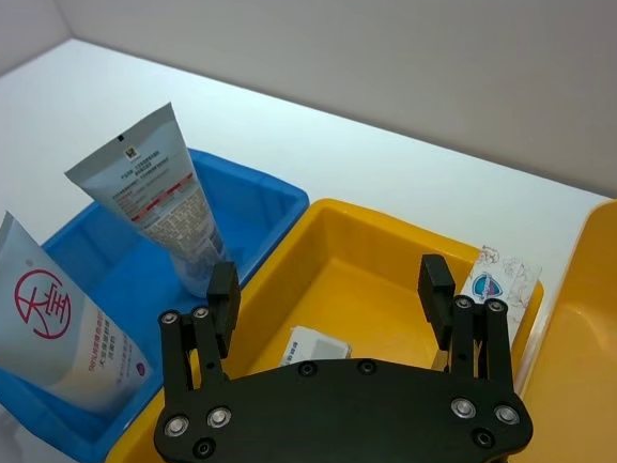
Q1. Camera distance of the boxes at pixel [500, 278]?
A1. ~24.1 cm

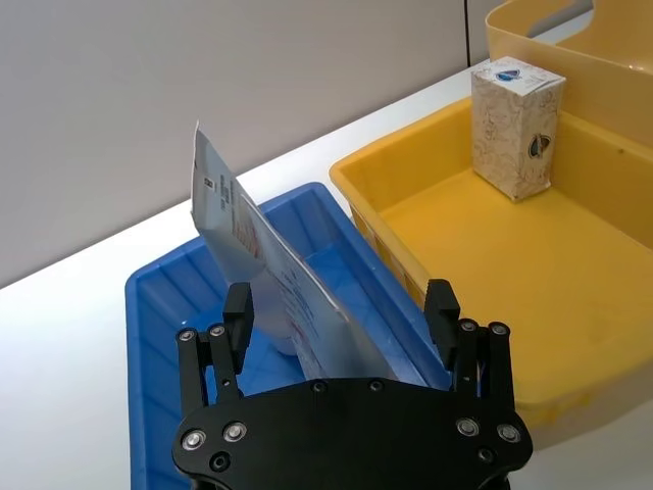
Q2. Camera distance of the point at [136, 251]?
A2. ~44.7 cm

